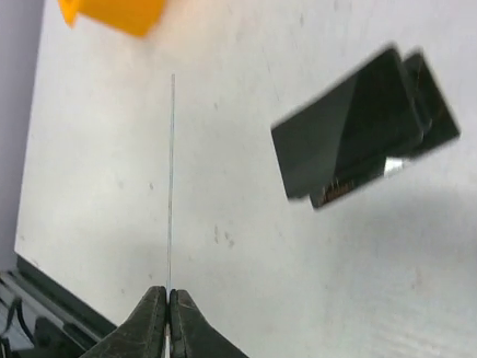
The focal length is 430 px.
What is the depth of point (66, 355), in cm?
47.8
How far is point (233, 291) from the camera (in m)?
0.309
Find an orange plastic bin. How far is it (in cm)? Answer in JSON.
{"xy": [130, 7], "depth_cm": 37.9}
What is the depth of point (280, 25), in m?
0.288
